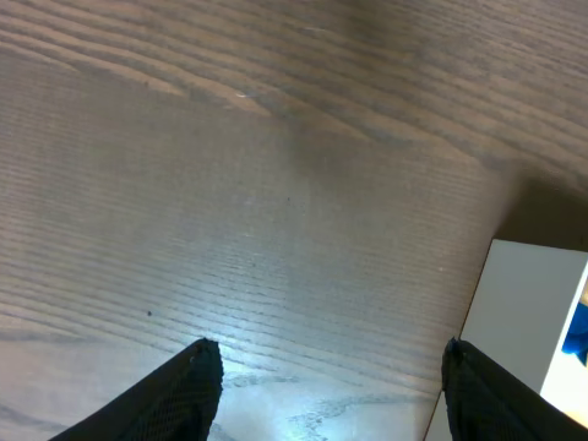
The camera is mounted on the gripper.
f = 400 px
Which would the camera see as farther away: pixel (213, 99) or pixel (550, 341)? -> I think pixel (213, 99).
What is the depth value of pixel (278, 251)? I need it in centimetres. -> Its depth is about 28.9 centimeters.
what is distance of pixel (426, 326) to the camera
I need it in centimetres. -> 29.1 centimeters from the camera.
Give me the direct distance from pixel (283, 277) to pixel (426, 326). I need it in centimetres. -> Roughly 11.4 centimeters.
